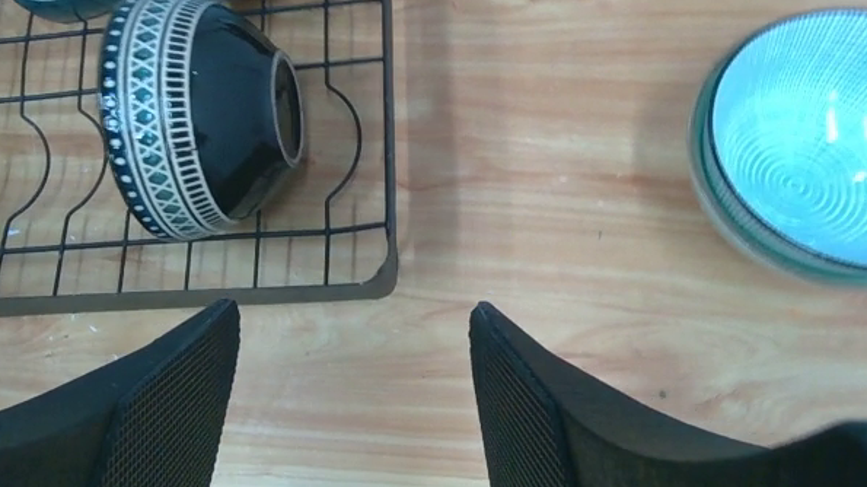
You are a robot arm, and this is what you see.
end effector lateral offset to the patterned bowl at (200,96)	0.063 m to the left.
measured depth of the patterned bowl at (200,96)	0.243 m.
